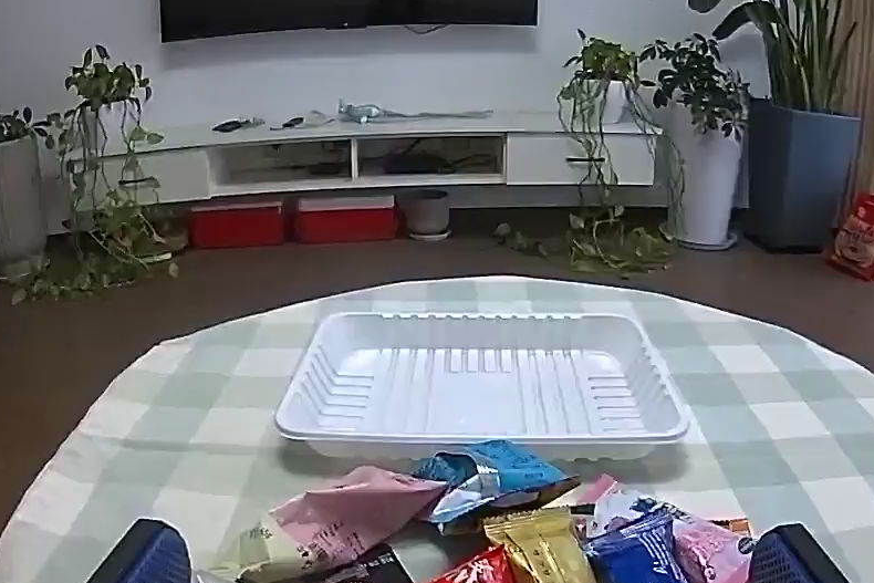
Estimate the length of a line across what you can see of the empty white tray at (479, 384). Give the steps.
True size ≈ 28.2 cm
Edge pixels: (290, 383), (669, 383)
Size in pixels = 669 − 290 = 379 px
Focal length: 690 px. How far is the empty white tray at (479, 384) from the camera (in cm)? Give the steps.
Depth = focal length × true size ÷ size in pixels = 690 × 28.2 ÷ 379 = 51.3 cm
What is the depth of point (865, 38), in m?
2.191
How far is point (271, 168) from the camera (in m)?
2.343
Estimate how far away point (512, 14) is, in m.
2.246
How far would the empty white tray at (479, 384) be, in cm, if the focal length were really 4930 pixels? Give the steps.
Depth = focal length × true size ÷ size in pixels = 4930 × 28.2 ÷ 379 = 366.8 cm
